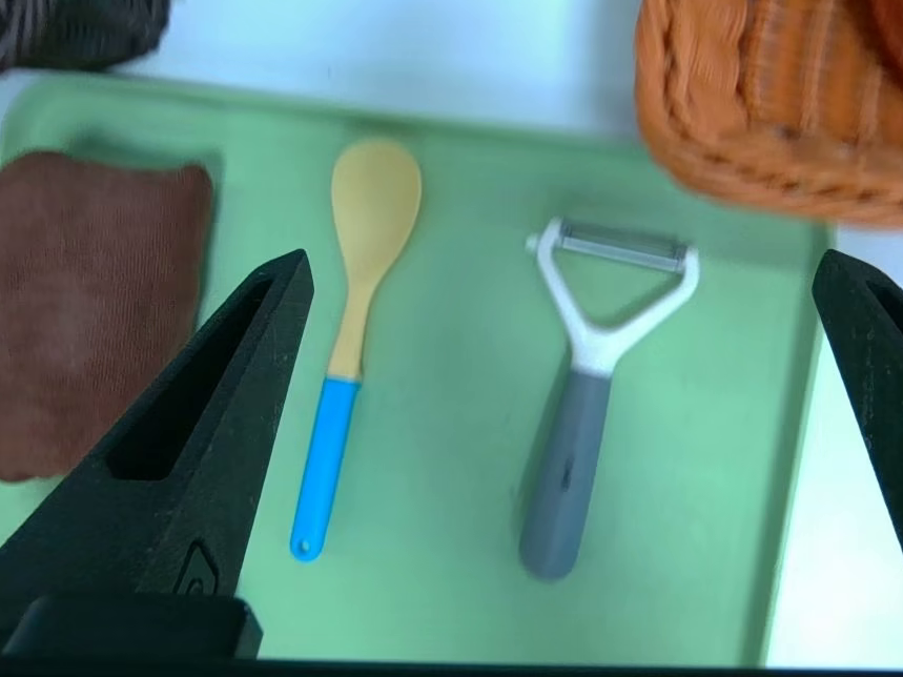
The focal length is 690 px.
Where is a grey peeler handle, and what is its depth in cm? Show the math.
Pixel: (559, 507)
Edges: (541, 578), (592, 375)
Apparent size = √((592 − 541)² + (578 − 375)²) = 209 px
True size ≈ 8.3 cm
Distance from the camera = focal length × true size ÷ apparent size = 690 × 8.3 ÷ 209 = 27.4 cm
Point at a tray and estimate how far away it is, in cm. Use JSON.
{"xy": [418, 591], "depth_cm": 29.3}
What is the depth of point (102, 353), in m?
0.27
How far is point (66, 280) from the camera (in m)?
0.27
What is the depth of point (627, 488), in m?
0.28
